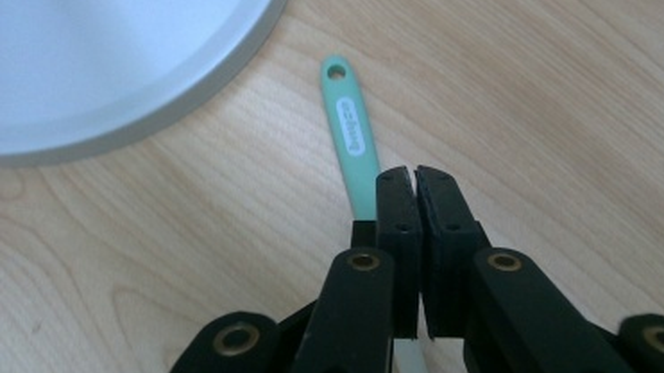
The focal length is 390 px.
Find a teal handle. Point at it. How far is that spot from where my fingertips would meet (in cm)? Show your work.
Where the fingertips would meet: pixel (409, 196), depth ≈ 11.2 cm
Teal handle: pixel (348, 124), depth ≈ 15.1 cm
Ahead = object depth - fingertip depth = 15.1 - 11.2 = 3.9 cm
Right of the fingertips ≈ -2.1 cm
Down from the fingertips ≈ -2.5 cm
Total distance = sqrt(ahead^2 + right^2 + down^2) = sqrt(3.9^2 + (-2.1)^2 + (-2.5)^2) = 5.1 cm
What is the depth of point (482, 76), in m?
0.165
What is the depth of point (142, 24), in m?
0.159
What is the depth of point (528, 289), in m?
0.062
